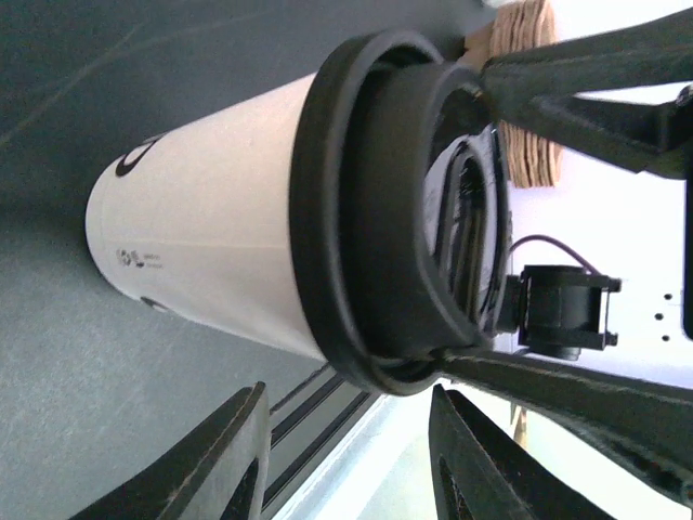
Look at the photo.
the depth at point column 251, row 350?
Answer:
21.5cm
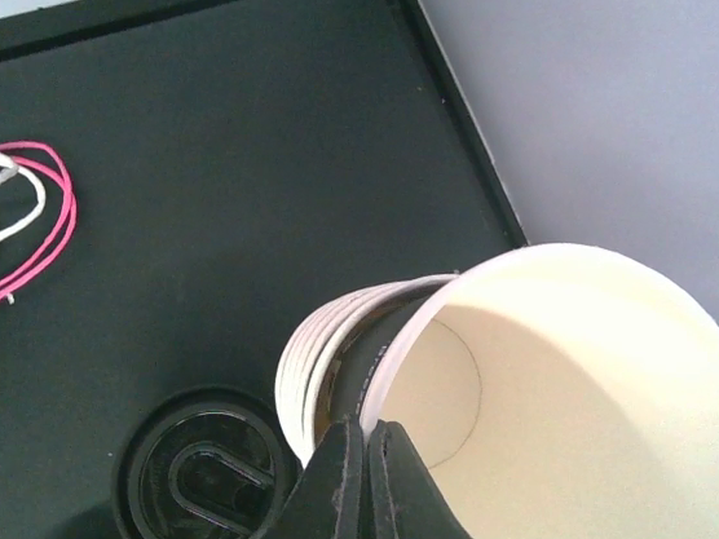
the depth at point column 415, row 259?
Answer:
36.5cm
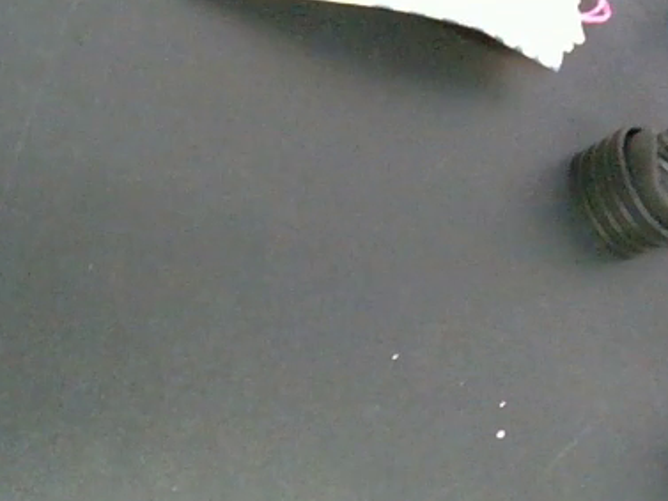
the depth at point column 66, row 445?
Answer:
23.2cm
